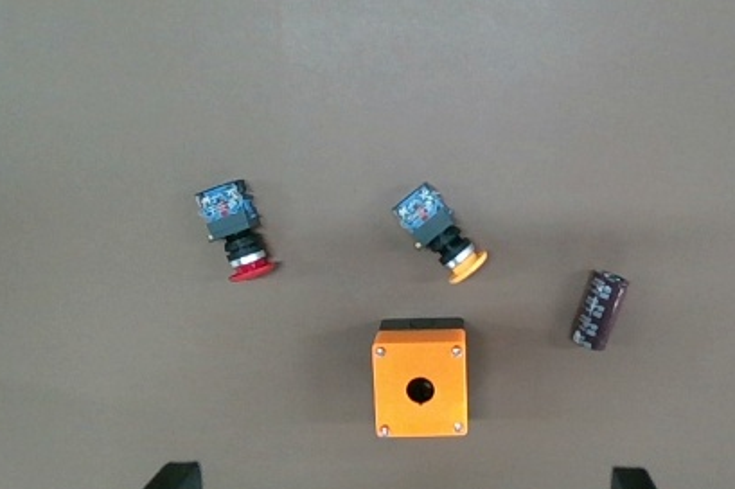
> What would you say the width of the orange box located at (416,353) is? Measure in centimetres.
7.1
